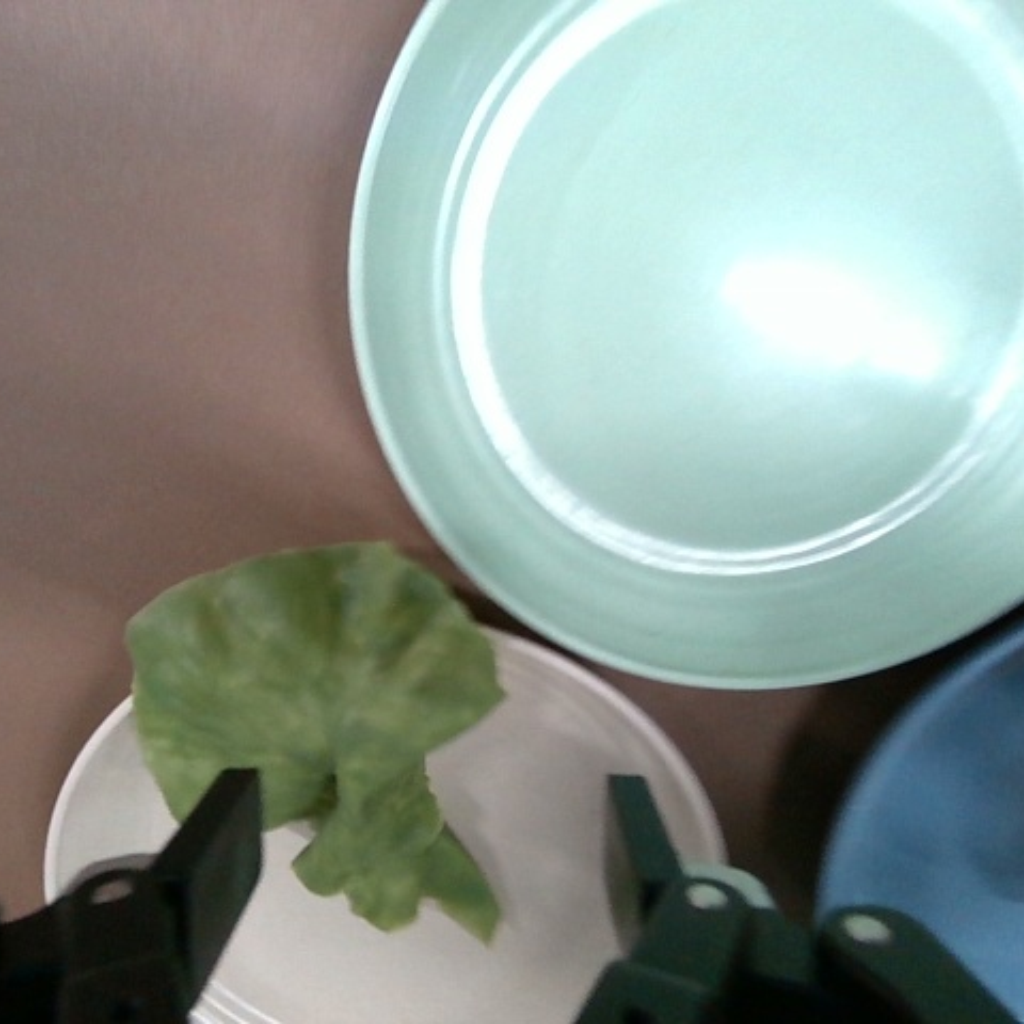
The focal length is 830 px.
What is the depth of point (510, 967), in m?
0.268
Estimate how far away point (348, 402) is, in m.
0.221
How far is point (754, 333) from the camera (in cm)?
20.9
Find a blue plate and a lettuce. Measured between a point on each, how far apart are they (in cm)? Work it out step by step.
Blue plate: pixel (973, 822), depth ≈ 25.4 cm
Lettuce: pixel (314, 666), depth ≈ 19.8 cm
Difference across the image ≈ 20.1 cm
Depth difference = 25.4 − 19.8 = 5.6 cm
Distance = √(difference across the image² + depth difference²) = √(20.1² + 5.6²) = 20.9 cm
